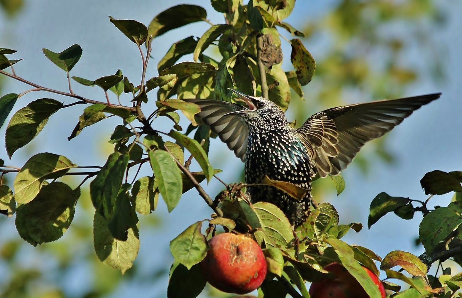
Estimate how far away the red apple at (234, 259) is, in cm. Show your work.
Edges: (202, 264), (267, 264)
Physical size ≈ 5.6 cm
Apparent size = 267 − 202 = 65 px
Focal length ≈ 7560 px
Distance from the camera = focal length × physical size ÷ apparent size = 7560 × 5.6 ÷ 65 = 651.3 cm
